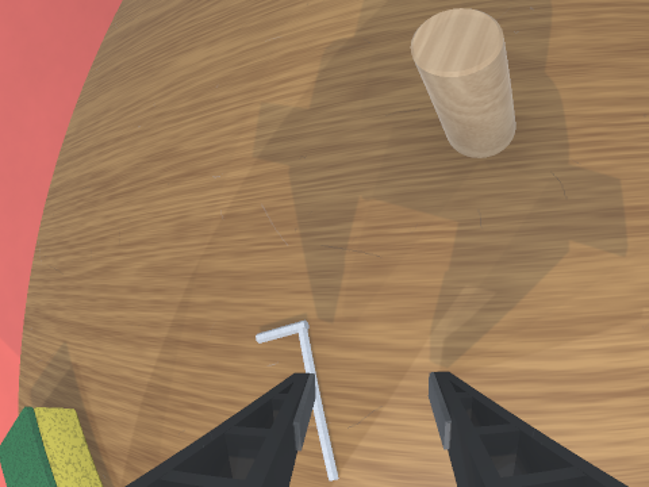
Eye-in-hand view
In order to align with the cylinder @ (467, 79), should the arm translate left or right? right
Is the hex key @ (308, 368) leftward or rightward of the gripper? left
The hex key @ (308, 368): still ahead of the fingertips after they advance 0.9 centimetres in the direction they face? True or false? true
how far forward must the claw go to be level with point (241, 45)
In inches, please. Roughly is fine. 4 inches
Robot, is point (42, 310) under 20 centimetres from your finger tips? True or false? false
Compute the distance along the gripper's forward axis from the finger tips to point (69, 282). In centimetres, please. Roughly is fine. 10 centimetres
